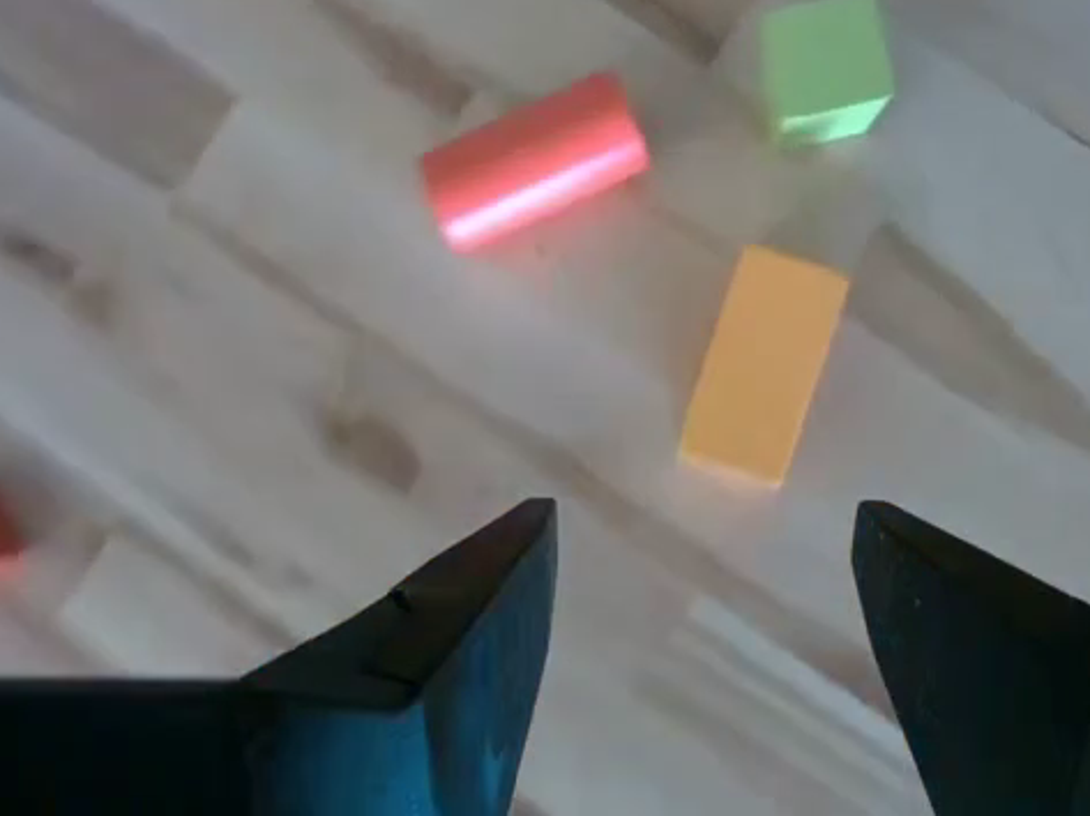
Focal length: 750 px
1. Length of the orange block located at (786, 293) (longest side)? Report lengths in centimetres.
5.9
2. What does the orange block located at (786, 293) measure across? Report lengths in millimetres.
29
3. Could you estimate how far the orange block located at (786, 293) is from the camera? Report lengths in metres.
0.200
